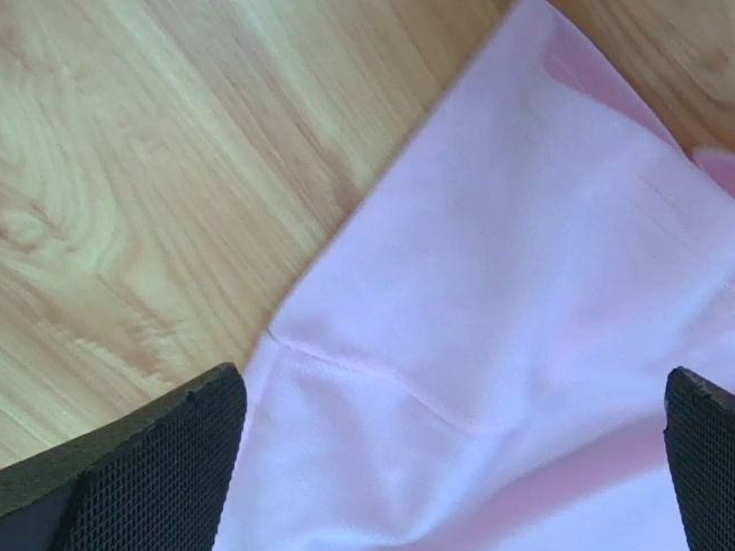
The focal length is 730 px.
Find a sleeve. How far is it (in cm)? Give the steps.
Position in the image: (539, 247)
Endpoints: (424, 403), (650, 112)
Apparent span = sqrt((650 - 424)^2 + (403 - 112)^2) = 368 px
True span ≈ 12.3 cm
Distance = focal length * true span / apparent span = 730 * 12.3 / 368 = 24.4 cm
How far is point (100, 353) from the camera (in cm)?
24.7
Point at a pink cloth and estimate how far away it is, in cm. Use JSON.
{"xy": [453, 545], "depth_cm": 29.4}
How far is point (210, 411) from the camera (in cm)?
12.6
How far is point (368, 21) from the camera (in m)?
0.20
